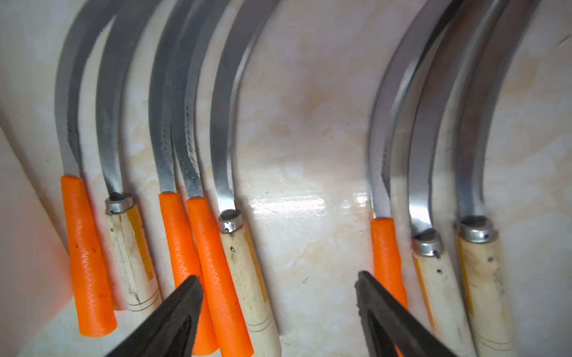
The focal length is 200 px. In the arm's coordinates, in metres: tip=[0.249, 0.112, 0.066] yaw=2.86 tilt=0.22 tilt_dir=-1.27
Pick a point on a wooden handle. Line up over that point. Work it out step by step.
Wooden handle: at (245, 271)
Spot straight below the gripper: (290, 220)
Error right in the image ≈ -0.032 m
Error up in the image ≈ -0.032 m
Image right, in the arm's axes = (cos(yaw), sin(yaw)) = (cos(2.86), sin(2.86)) = (-0.961, 0.278)
Image up, in the arm's axes = (-sin(yaw), cos(yaw)) = (-0.278, -0.961)
Move = error right × image right + error up × image up = -0.032 × (-0.961, 0.278) + (-0.032) × (-0.278, -0.961) = (0.040, 0.022) m
New position = tip + move = (0.249, 0.112) + (0.040, 0.022) = (0.289, 0.134) m
Distance to move = √(0.040² + 0.022²) = 0.046 m
Already lined up (within 0.02 m)? 0.046 ≥ 0.02, so no
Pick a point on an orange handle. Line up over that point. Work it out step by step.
Orange handle: at (214, 262)
Spot straight below the gripper: (290, 220)
Error right in the image ≈ -0.060 m
Error up in the image ≈ -0.034 m
Image right, in the arm's axes = (cos(yaw), sin(yaw)) = (cos(2.86), sin(2.86)) = (-0.961, 0.278)
Image up, in the arm's axes = (-sin(yaw), cos(yaw)) = (-0.278, -0.961)
Move = error right × image right + error up × image up = -0.060 × (-0.961, 0.278) + (-0.034) × (-0.278, -0.961) = (0.067, 0.016) m
New position = tip + move = (0.249, 0.112) + (0.067, 0.016) = (0.316, 0.128) m
Distance to move = √(0.067² + 0.016²) = 0.069 m
Already lined up (within 0.02 m)? 0.069 ≥ 0.02, so no
